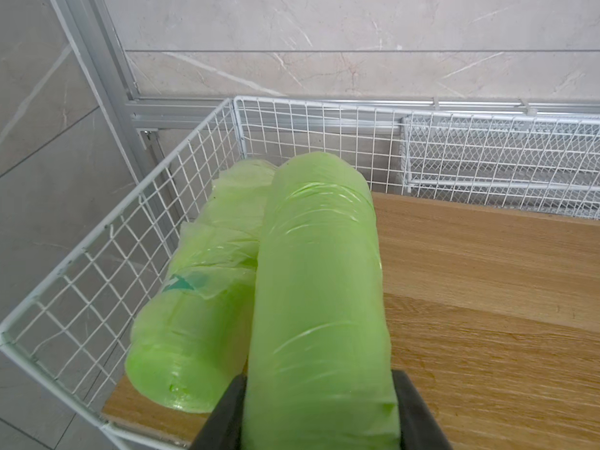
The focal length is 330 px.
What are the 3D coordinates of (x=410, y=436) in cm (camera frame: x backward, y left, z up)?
(-7.1, -2.4, -4.3)

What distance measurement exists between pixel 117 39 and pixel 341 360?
43.4 centimetres

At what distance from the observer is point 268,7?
329 mm

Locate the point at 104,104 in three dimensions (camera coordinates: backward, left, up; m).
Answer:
(-0.401, 0.233, 0.136)

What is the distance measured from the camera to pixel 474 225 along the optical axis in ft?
0.764

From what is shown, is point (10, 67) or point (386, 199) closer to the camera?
point (386, 199)

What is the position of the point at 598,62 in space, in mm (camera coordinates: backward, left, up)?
(-303, -302, 153)

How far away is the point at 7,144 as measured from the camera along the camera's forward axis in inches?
12.27

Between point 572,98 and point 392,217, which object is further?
point 572,98

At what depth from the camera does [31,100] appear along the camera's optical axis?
12.97 inches

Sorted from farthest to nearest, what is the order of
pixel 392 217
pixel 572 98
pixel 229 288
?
1. pixel 572 98
2. pixel 392 217
3. pixel 229 288

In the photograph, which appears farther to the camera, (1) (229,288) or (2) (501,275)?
(2) (501,275)

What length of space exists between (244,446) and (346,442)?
2.5cm

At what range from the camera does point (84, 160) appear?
0.398 meters

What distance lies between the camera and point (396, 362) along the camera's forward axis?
169 millimetres

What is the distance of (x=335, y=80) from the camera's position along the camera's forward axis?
362mm

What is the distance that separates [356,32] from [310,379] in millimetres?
338

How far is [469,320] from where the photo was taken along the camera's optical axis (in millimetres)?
182

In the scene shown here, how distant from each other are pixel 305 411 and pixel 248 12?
1.192 ft

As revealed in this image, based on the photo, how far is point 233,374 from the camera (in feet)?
0.458

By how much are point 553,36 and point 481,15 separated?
7.4 centimetres

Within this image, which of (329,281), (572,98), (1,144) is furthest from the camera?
(572,98)
